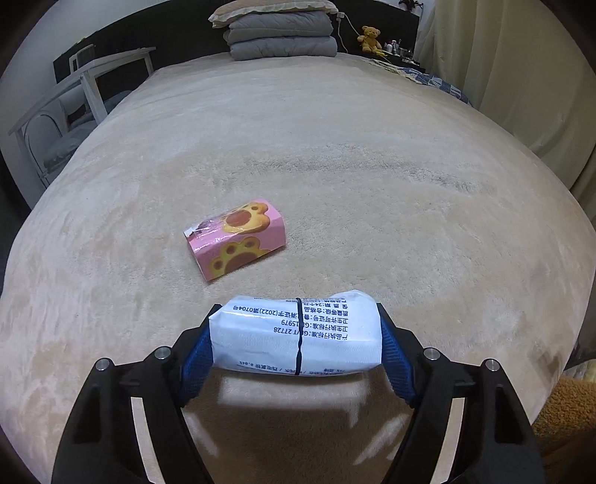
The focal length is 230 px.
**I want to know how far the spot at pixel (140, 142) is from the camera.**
Roughly 0.245 metres

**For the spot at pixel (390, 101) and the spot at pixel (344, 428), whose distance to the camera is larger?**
The spot at pixel (390, 101)

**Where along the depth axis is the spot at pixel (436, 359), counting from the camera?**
Roughly 0.068 metres

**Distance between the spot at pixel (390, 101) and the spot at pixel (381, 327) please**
Roughly 0.449 metres

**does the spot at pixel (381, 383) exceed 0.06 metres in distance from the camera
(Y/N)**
Y

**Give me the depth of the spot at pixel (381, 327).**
Roughly 0.095 metres

